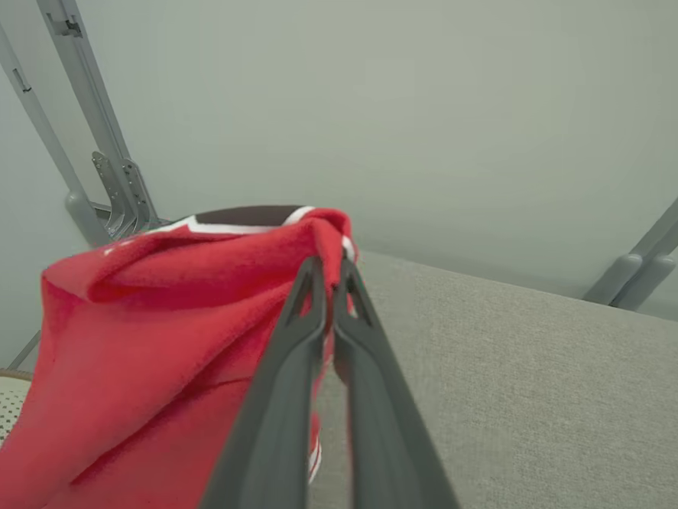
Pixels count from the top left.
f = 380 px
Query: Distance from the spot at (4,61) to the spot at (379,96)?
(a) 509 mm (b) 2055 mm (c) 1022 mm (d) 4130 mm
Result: a
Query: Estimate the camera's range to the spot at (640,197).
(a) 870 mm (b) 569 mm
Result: b
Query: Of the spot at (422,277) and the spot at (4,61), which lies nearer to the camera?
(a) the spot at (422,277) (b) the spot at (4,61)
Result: a
